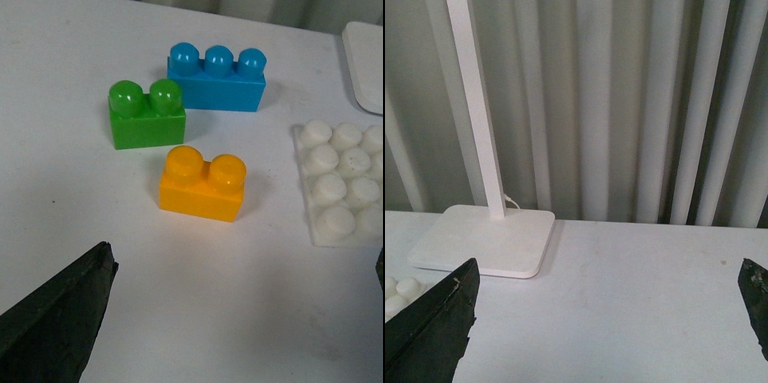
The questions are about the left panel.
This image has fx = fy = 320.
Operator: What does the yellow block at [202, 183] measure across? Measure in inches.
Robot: 2.4
